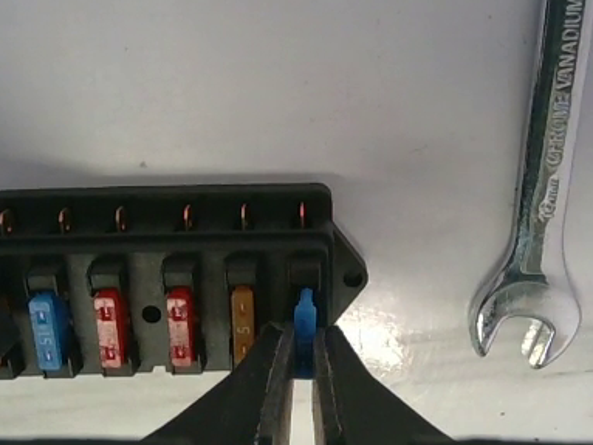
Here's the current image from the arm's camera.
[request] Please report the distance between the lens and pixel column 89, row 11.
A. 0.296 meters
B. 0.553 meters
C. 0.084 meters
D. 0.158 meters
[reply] D
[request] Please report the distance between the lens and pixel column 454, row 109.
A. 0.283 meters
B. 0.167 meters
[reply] B
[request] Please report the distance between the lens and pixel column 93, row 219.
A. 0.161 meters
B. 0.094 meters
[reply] A
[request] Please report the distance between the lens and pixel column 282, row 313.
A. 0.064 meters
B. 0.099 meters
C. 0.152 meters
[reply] C
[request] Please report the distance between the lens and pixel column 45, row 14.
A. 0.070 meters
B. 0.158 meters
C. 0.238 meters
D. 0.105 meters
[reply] B
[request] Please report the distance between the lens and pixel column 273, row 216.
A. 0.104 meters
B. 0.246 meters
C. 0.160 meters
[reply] C
